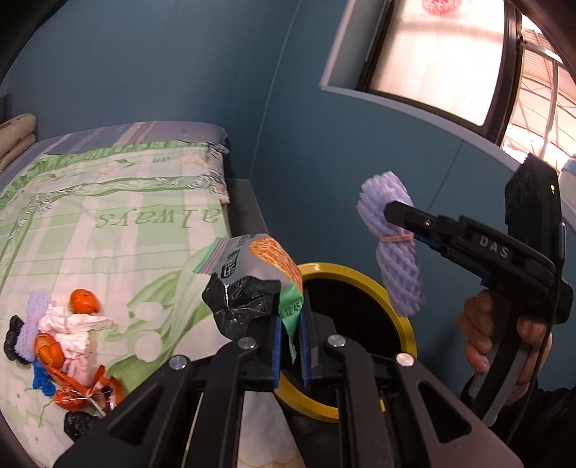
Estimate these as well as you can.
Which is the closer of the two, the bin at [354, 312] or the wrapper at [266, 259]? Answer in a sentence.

Of the bin at [354, 312] and the wrapper at [266, 259], the camera is closer to the wrapper.

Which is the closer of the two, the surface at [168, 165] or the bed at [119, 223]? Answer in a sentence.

Of the surface at [168, 165] and the bed at [119, 223], the camera is closer to the bed at [119, 223].

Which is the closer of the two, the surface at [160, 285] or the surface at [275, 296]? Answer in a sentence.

Of the surface at [160, 285] and the surface at [275, 296], the camera is closer to the surface at [275, 296].

